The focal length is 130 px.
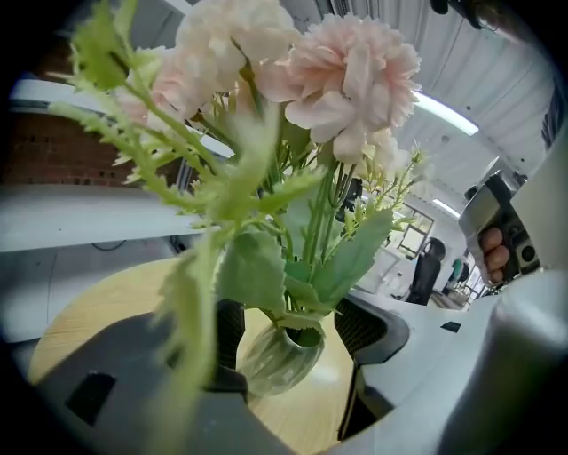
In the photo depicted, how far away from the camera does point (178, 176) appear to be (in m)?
0.86

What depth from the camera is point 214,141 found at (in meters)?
0.50

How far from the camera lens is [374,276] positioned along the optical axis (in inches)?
47.25
